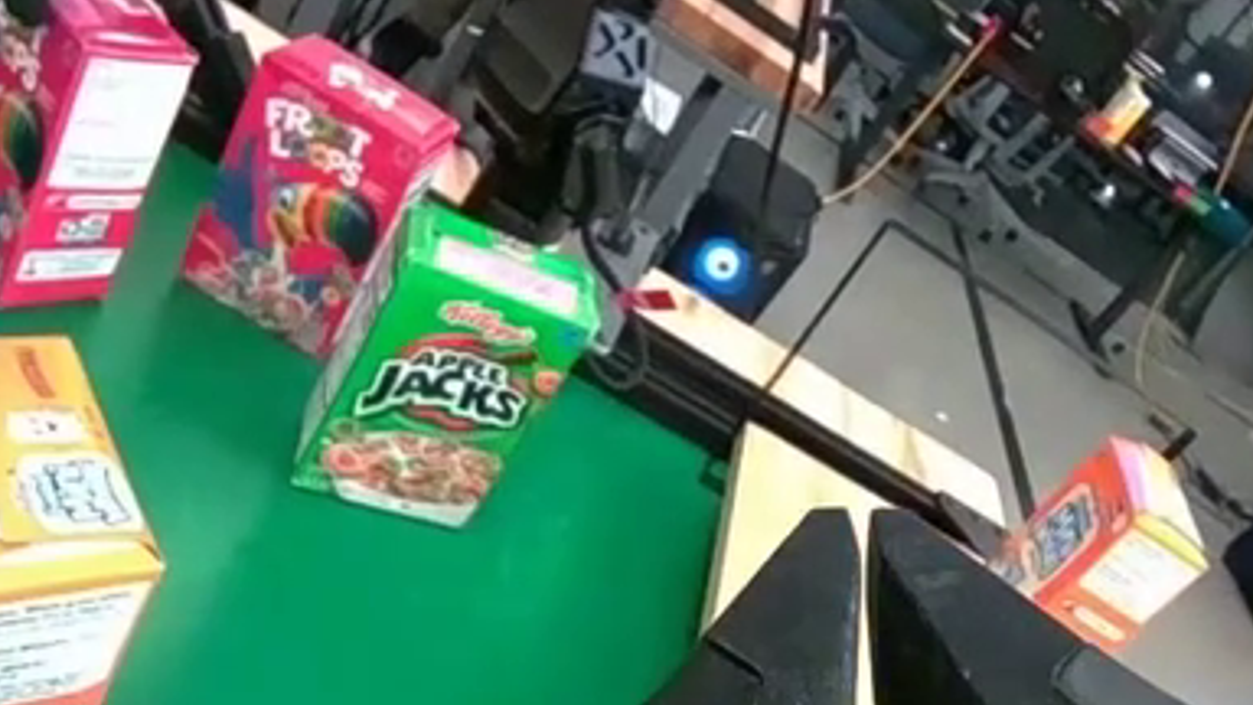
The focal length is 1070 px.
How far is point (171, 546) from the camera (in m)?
0.369
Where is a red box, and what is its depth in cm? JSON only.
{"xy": [50, 112], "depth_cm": 36.5}
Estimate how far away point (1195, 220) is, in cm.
442.8
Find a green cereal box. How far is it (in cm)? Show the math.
Position in the image: (471, 321)
Endpoints: (345, 334), (534, 414)
Span in pixels = sqrt((534 - 345)**2 + (414 - 334)**2) = 205 px
Real span ~ 7.6 cm
Depth = focal length * real span / span in pixels = 1070 * 7.6 / 205 = 39.7 cm
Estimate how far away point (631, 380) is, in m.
0.606
